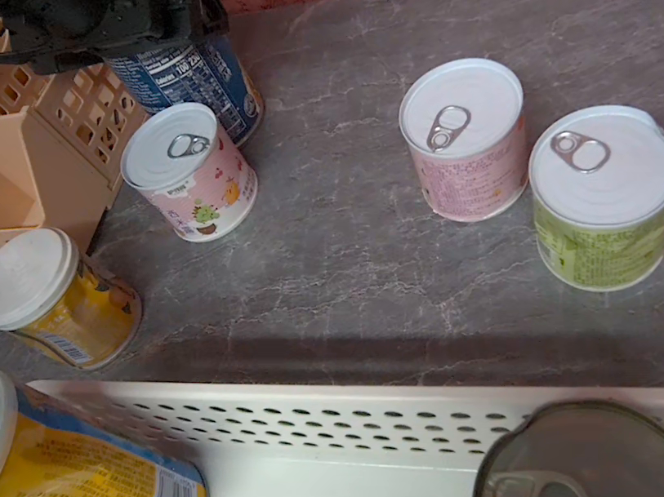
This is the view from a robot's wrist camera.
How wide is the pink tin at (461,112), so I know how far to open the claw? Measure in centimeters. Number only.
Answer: 6.8
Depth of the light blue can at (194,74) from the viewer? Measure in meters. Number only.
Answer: 0.403
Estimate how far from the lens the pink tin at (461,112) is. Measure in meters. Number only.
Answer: 0.332
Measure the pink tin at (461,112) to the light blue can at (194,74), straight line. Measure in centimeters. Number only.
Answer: 20.6
